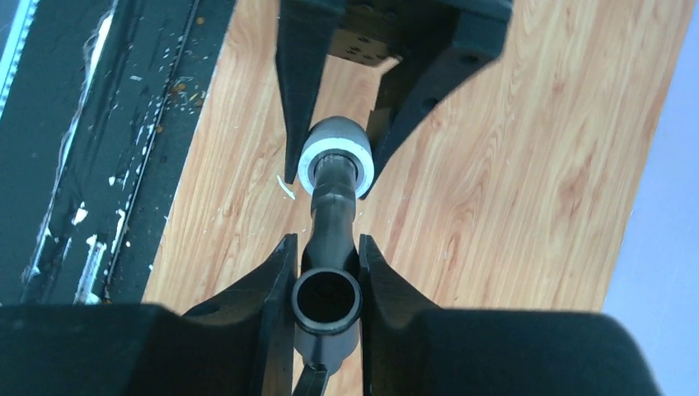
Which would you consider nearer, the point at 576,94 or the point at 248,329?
the point at 248,329

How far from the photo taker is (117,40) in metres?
0.342

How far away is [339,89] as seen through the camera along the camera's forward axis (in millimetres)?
423

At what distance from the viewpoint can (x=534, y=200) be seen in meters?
0.541

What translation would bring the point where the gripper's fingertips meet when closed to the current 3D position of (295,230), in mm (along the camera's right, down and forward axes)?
(-54, 21, 271)

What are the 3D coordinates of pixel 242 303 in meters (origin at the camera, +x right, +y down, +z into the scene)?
(-0.023, 0.023, 0.077)

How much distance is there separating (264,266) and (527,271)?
1.797 feet

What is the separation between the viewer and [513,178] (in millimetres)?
523

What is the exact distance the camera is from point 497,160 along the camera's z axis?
51.0 cm

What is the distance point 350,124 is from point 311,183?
3.7 centimetres

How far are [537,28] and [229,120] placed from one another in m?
0.455

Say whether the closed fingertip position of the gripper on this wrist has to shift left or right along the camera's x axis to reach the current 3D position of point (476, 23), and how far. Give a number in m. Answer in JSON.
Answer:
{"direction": "right", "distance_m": 0.052}

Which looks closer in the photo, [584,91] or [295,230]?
[295,230]

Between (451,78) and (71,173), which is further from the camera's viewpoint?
(71,173)

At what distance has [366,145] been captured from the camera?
0.175 metres

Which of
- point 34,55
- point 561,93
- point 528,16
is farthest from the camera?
point 561,93

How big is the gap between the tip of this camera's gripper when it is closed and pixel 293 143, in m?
0.063

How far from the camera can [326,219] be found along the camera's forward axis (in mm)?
135

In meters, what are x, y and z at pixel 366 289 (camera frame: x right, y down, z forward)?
(0.006, 0.026, 0.099)

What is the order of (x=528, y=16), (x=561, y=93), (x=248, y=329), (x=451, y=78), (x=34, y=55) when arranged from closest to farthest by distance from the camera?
(x=248, y=329) → (x=451, y=78) → (x=34, y=55) → (x=528, y=16) → (x=561, y=93)

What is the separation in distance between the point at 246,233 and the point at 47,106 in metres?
0.220

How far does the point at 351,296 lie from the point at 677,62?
82.3cm

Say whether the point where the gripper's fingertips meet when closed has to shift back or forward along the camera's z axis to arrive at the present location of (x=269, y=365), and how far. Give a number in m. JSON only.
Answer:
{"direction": "back", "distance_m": 0.073}

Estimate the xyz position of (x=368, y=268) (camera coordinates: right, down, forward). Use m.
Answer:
(0.006, 0.021, 0.103)

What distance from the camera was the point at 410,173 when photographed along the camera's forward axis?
0.465m

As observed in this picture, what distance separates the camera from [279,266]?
104 mm

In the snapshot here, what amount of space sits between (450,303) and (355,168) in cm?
39.6
